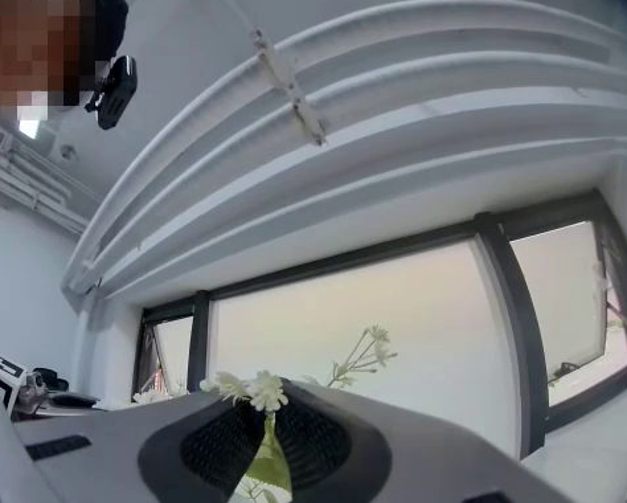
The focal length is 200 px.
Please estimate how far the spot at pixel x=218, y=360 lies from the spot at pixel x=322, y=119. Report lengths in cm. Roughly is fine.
approximately 132 cm
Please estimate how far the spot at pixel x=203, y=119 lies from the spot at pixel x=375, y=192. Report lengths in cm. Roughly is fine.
approximately 64 cm
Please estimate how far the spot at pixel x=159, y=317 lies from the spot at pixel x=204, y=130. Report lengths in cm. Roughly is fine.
approximately 145 cm
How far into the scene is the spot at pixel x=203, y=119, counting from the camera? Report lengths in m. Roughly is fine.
approximately 0.54 m
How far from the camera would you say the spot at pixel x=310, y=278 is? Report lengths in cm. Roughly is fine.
approximately 106 cm
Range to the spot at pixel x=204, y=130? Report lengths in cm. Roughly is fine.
approximately 57 cm
